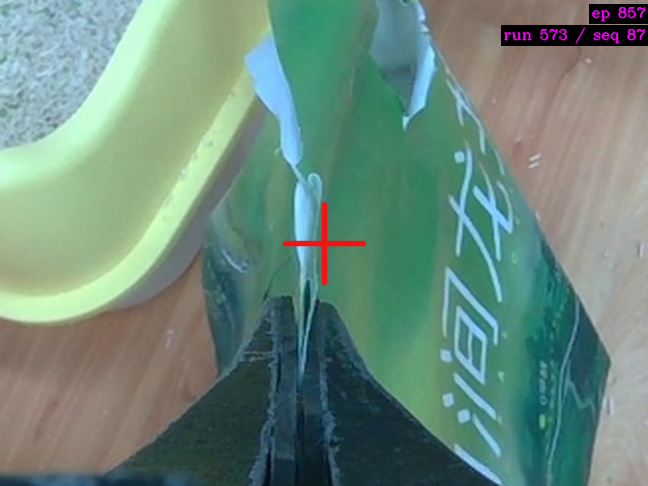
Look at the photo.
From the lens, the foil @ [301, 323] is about 13.2 centimeters away.
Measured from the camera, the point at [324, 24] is 16.5 centimeters away.
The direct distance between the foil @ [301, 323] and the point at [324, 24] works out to 6.4 centimeters.
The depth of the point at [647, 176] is 42.6 centimeters.
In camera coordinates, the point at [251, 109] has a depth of 39.1 centimeters.
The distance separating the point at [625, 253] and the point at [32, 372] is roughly 31.5 centimeters.
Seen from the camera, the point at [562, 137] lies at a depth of 44.1 centimeters.
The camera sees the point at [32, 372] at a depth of 46.3 centimeters.
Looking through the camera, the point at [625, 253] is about 41.7 centimeters away.
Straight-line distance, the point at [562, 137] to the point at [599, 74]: 4.1 centimeters.
